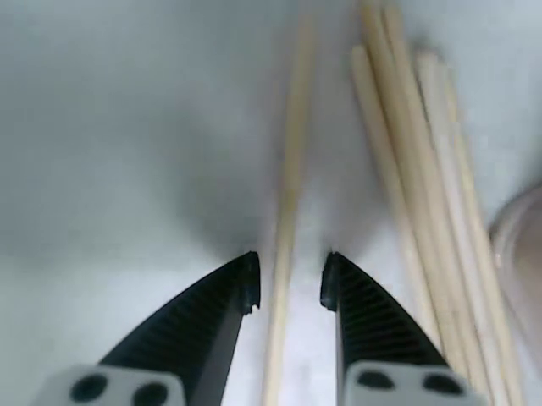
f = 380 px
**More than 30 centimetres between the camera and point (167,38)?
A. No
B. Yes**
A

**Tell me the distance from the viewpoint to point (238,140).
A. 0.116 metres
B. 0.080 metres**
A

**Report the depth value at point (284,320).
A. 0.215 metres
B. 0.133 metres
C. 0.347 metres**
B

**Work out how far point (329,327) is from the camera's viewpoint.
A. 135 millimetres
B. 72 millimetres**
A

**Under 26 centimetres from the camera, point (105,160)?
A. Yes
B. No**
A

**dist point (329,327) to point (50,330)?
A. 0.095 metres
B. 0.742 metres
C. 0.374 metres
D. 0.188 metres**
A

